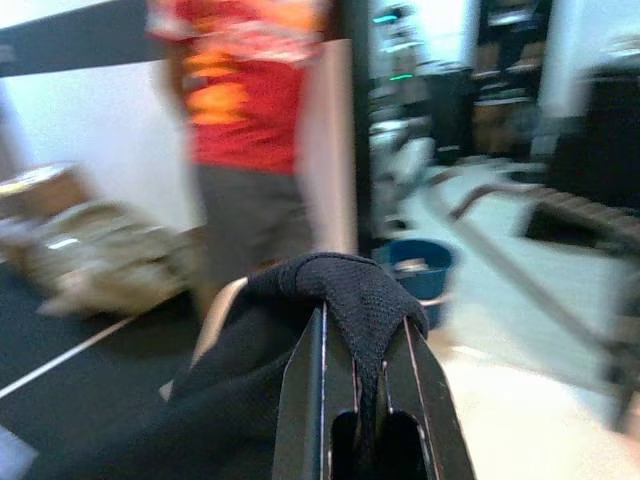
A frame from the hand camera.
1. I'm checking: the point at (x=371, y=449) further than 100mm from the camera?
Nope
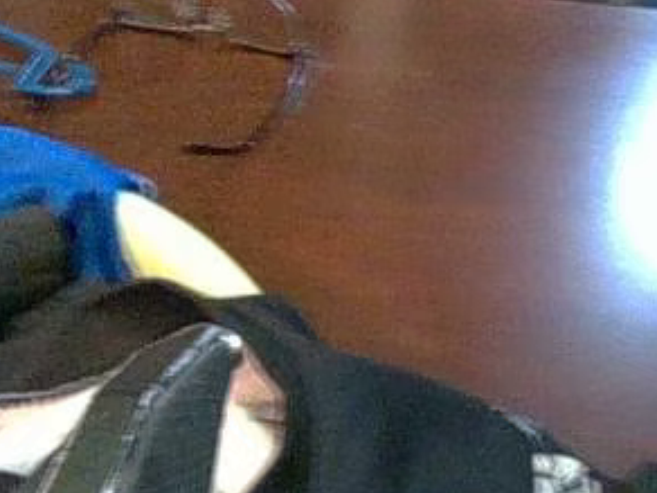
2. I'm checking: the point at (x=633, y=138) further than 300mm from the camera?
Yep
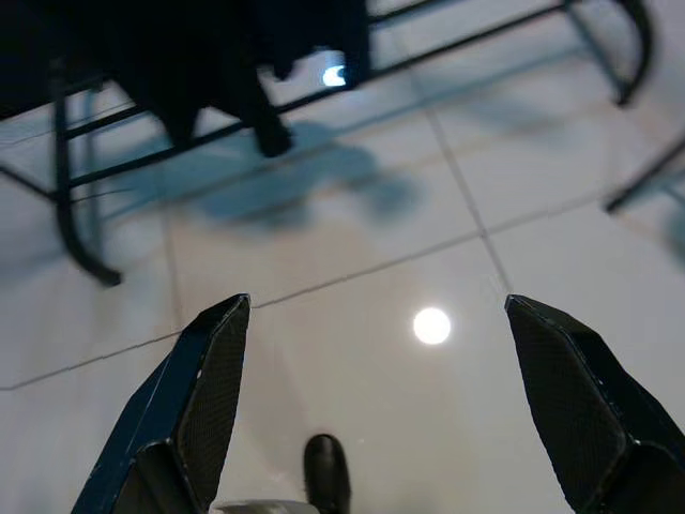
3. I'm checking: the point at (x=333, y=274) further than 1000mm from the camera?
Nope
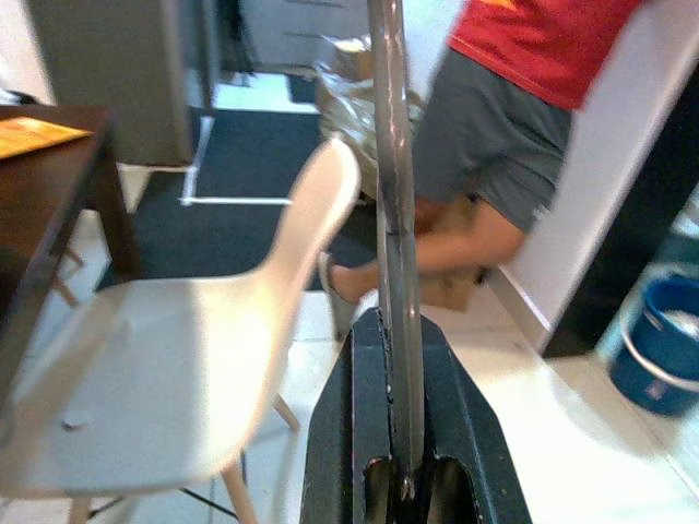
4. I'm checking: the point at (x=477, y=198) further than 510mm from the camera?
Yep
